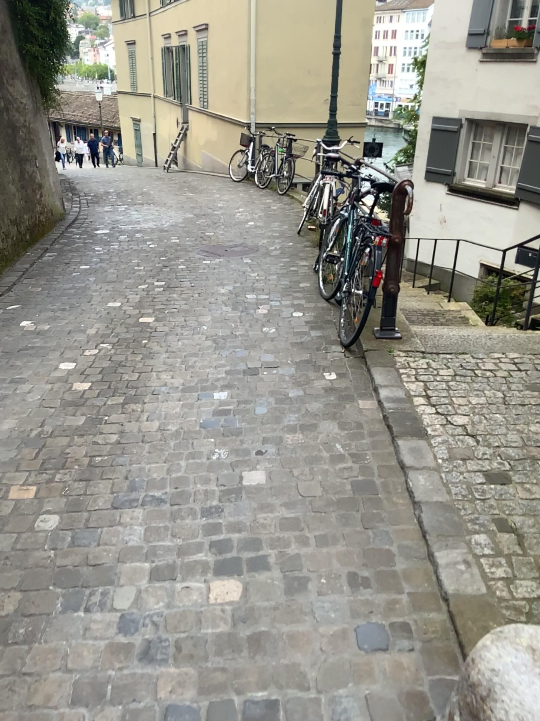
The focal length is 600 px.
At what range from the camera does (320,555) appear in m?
2.02

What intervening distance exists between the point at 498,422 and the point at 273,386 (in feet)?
3.84

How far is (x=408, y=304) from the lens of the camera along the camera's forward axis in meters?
4.70

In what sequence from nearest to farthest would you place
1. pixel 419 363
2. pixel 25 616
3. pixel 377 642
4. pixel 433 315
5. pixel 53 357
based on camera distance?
pixel 377 642 < pixel 25 616 < pixel 419 363 < pixel 53 357 < pixel 433 315

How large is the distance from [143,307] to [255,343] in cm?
122

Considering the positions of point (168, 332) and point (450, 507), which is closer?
point (450, 507)

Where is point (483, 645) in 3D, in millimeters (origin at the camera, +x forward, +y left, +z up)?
(1063, -383, -521)

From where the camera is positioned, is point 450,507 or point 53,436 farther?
point 53,436

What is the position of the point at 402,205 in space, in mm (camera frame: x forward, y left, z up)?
(3449, -772, 850)

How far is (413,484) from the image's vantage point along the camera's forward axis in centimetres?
235

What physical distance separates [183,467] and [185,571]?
641 millimetres

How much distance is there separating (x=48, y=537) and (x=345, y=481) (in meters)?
1.15

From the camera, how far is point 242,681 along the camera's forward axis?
159cm

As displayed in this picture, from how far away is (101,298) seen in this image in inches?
192

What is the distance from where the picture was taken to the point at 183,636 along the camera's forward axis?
1.72 meters

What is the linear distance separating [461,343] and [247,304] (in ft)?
5.59

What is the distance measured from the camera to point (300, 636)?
5.62 feet

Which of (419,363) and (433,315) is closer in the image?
(419,363)

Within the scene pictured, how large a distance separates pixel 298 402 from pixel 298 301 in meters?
1.77

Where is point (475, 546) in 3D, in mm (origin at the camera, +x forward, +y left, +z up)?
(2002, -694, -650)

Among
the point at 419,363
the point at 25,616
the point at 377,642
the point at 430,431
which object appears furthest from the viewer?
the point at 419,363

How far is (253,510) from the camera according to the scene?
2266 millimetres

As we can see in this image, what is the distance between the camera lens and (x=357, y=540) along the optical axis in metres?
2.08
